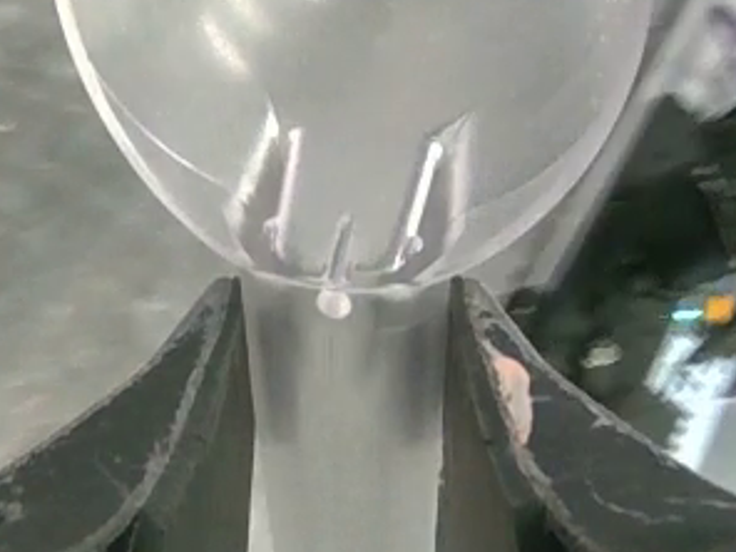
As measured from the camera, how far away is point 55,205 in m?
0.428

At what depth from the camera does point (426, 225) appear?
5.01 inches

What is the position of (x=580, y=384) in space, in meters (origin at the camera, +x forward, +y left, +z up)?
(0.538, -0.104, -0.052)

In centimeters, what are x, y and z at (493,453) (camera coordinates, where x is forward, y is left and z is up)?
(9.1, -1.0, -1.4)

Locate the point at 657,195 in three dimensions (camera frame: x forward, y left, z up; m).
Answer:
(0.552, -0.149, 0.042)

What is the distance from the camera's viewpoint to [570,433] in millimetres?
93

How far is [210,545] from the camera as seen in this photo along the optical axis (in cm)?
9.3

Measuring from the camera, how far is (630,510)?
7.6 centimetres

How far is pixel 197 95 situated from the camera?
0.435ft

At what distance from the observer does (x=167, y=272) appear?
0.447 metres

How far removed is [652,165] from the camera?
0.565m

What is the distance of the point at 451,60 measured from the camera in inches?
5.17

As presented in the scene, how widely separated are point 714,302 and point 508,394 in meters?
0.529
